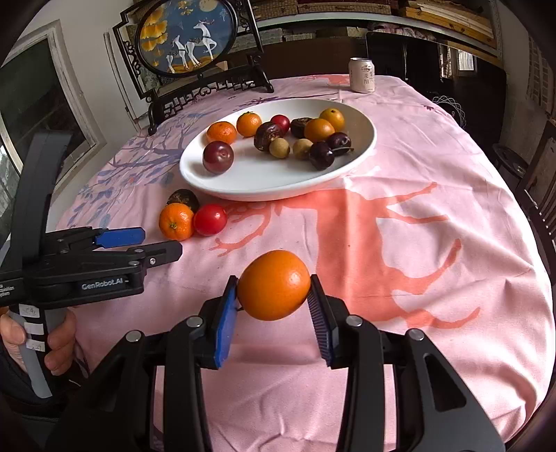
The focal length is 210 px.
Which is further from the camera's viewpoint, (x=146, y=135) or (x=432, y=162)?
(x=146, y=135)

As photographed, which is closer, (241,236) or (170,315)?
(170,315)

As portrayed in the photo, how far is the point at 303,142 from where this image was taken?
230 millimetres

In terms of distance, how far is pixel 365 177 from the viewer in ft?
0.690

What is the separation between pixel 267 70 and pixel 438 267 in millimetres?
1333

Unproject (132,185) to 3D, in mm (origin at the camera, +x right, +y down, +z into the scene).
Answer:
(-257, -74, 317)

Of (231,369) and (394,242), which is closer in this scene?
(231,369)

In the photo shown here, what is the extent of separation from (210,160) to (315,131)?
5.17 inches

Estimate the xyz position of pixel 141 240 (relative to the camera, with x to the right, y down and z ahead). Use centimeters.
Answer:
(-15.0, 1.5, 20.6)

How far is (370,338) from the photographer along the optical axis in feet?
0.214

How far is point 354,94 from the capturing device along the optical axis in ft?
1.341

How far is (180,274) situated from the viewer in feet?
0.584

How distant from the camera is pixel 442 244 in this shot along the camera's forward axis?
0.457 ft

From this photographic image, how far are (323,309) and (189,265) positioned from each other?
0.139 meters

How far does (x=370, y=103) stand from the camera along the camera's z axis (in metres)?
0.338

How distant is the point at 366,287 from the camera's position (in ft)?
0.458

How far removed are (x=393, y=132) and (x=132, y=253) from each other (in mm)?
348

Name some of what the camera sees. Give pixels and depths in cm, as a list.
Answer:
- orange fruit (274, 284): 10.1 cm
- drink can (362, 75): 38.1 cm
- plate (261, 174): 24.1 cm
